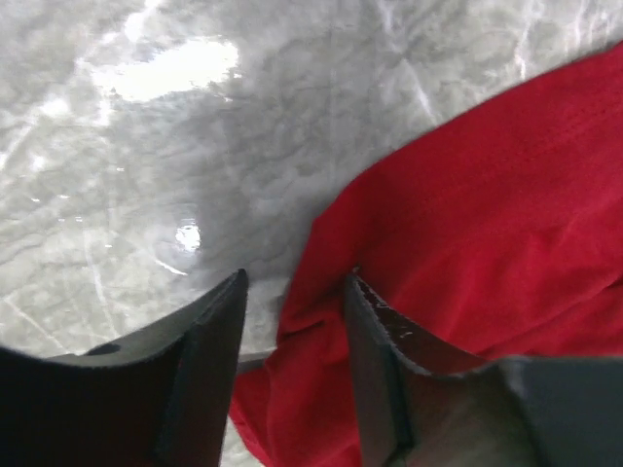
The scene depth at the surface at (439, 96) is 12.7 cm.
The scene depth at the surface at (349, 342) is 12.9 cm.
The scene depth at the surface at (294, 51) is 11.6 cm.
The scene depth at the surface at (354, 340) is 11.7 cm.
